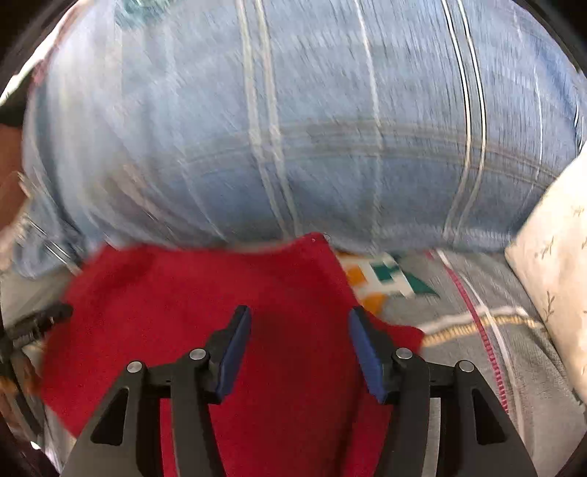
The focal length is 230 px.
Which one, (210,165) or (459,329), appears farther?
(210,165)

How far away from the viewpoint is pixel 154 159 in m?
0.176

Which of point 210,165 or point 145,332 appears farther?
point 210,165

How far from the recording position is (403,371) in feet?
0.214

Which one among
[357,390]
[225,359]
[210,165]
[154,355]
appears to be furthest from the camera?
[210,165]

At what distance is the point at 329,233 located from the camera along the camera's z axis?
8.33 inches

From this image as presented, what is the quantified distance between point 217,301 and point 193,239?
0.115 m

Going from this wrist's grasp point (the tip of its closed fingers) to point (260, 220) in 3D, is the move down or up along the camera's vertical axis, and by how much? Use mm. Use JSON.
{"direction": "up", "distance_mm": 67}

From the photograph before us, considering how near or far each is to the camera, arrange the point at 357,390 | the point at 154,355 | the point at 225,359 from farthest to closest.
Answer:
the point at 154,355, the point at 357,390, the point at 225,359

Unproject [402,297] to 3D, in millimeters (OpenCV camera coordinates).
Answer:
(80, 34, 155)

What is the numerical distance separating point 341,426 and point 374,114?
0.206m

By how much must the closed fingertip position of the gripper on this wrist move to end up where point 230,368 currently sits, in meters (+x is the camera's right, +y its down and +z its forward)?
(-0.027, 0.009, -0.051)

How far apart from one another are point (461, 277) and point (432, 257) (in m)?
0.035

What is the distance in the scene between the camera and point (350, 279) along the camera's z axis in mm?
173

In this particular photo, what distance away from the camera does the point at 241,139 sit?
162 mm

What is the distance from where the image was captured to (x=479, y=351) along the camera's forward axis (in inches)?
4.16

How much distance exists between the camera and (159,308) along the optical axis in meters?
0.161

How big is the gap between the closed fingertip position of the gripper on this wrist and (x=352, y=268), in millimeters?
73

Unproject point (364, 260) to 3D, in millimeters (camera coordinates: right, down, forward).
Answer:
(58, 8, 189)

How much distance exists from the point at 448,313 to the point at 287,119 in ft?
0.615

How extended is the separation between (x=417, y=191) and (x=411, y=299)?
89 millimetres

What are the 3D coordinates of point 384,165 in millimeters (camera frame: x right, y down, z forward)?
(68, -67, 157)

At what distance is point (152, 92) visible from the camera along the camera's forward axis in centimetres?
14.2

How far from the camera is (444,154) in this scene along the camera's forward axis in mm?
140

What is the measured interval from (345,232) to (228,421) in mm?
179

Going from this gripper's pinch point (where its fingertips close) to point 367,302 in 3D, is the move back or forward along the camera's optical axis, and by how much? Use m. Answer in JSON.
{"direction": "forward", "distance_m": 0.026}
